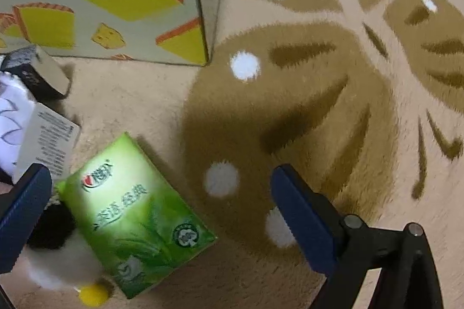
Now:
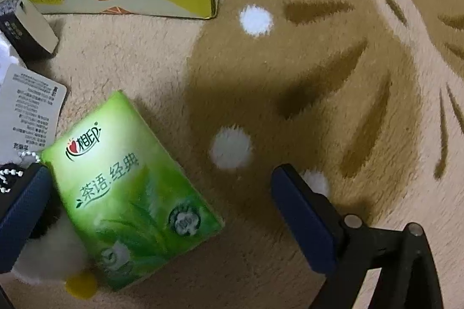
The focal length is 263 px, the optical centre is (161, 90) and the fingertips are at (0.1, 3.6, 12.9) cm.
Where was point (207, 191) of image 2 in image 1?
[201, 215]
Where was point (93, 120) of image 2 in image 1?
[104, 157]
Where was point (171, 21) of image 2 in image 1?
[170, 68]
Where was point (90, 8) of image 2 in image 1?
[99, 54]
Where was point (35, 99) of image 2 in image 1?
[55, 135]
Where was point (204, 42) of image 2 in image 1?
[199, 86]
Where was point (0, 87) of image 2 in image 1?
[21, 128]
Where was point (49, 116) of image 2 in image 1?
[65, 150]
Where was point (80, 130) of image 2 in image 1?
[93, 165]
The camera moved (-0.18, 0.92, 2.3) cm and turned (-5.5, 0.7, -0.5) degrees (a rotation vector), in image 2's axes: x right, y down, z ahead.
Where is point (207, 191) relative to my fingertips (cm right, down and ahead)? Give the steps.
Same point in image 1: (201, 215)
Lens distortion: too large to triangulate
Depth ~ 11.5 cm
Right of the camera ~ 2.2 cm
Down from the camera ~ 4.7 cm
Offset = (right, down, depth) - fingertips = (2.2, 4.7, 11.5) - (0.1, 3.6, 12.9) = (2.1, 1.1, -1.4) cm
Between the fingers? maybe
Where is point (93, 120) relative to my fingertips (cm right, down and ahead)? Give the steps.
Same point in image 1: (104, 157)
Lens distortion: too large to triangulate
Depth ~ 11.1 cm
Right of the camera = (x - centre x) * depth / focal length = (93 - 161) * 11.1 / 263 = -2.9 cm
Down from the camera = (y - centre y) * depth / focal length = (120 - 90) * 11.1 / 263 = 1.3 cm
Offset = (right, down, depth) - fingertips = (-2.9, 1.3, 11.1) - (0.1, 3.6, 12.9) = (-3.0, -2.3, -1.8) cm
Between the fingers? no
